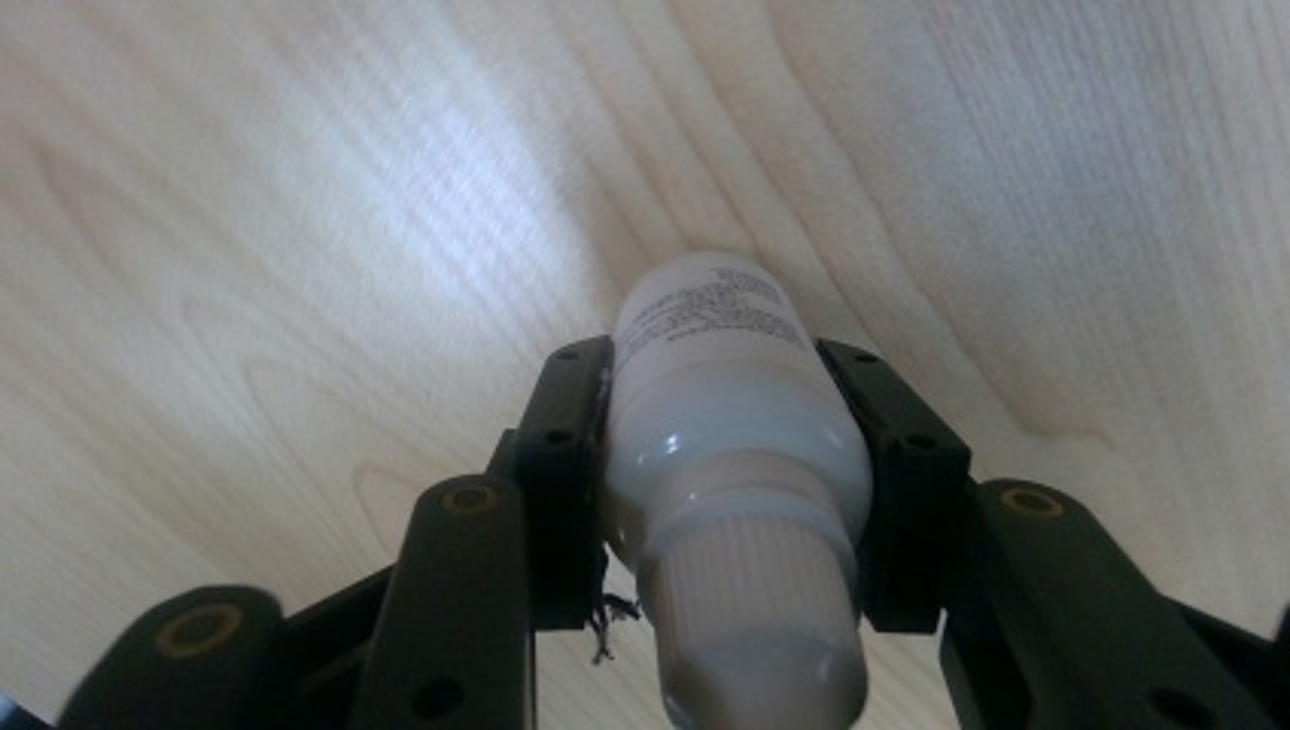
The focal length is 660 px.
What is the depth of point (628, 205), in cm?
11.3
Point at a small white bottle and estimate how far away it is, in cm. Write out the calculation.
Pixel: (731, 412)
Edge pixels: (606, 491), (871, 491)
Span in pixels = 871 − 606 = 265 px
Actual span ≈ 3.1 cm
Distance from the camera = focal length × actual span ÷ span in pixels = 660 × 3.1 ÷ 265 = 7.7 cm
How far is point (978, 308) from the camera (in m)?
0.120
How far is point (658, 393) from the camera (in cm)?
7.7
